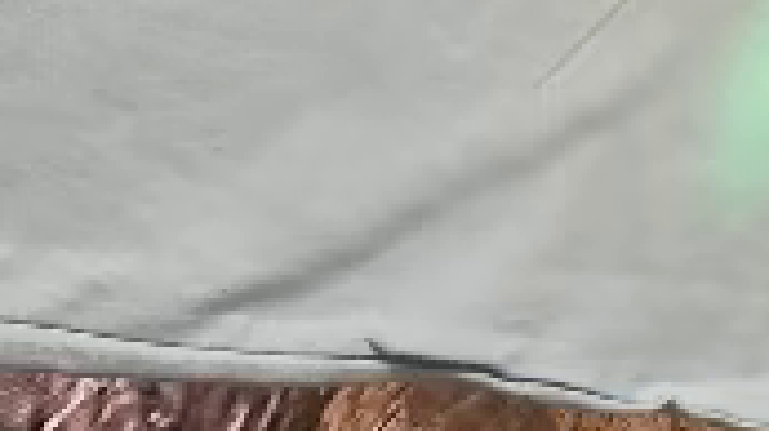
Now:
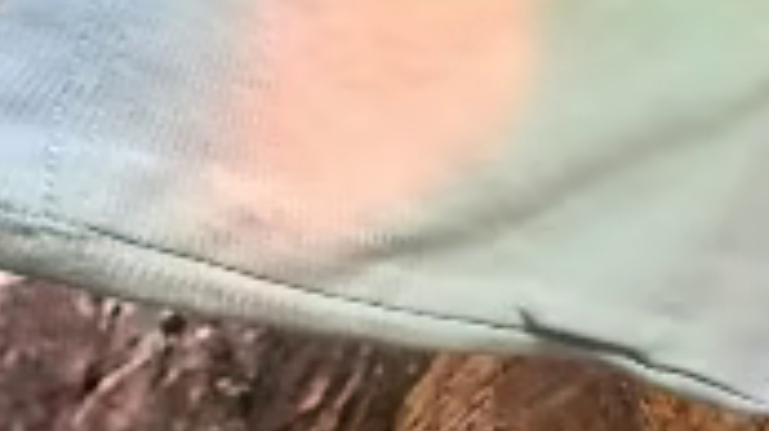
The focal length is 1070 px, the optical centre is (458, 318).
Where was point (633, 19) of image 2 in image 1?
[428, 79]
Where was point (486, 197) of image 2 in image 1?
[317, 246]
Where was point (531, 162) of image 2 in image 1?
[354, 211]
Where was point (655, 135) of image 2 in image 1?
[470, 175]
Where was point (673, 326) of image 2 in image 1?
[526, 341]
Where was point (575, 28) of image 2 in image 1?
[375, 94]
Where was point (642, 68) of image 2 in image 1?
[445, 119]
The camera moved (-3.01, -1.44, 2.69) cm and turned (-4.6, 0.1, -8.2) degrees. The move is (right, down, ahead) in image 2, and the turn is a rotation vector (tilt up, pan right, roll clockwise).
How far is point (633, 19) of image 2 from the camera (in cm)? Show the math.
Same point in image 1: (428, 79)
Lens distortion: small
Corrected for the turn = (428, 79) rotated by (4.6, -0.1, 8.2) degrees = (467, -15)
Disparity in x = 467 - 633 = -166 px
Pixels from centre = 467 - 458 = 9 px
Depth = (focal length × move right - pixels from centre × move ahead) / disparity = (1070 × (-3.01) - 9 × 2.69) / (-166) = (-3220.7 - 24.21) / (-166) = -3244.91 / (-166) = 19.5 cm
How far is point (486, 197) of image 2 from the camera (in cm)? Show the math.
Same point in image 1: (317, 246)
Lens distortion: small
Corrected for the turn = (317, 246) rotated by (4.6, -0.1, 8.2) degrees = (332, 140)
Disparity in x = 332 - 486 = -154 px
Pixels from centre = 332 - 458 = -126 px
Depth = (focal length × move right - pixels from centre × move ahead) / disparity = (1070 × (-3.01) - (-126) × 2.69) / (-154) = (-3220.7 - (-338.94)) / (-154) = -2881.76 / (-154) = 18.7 cm
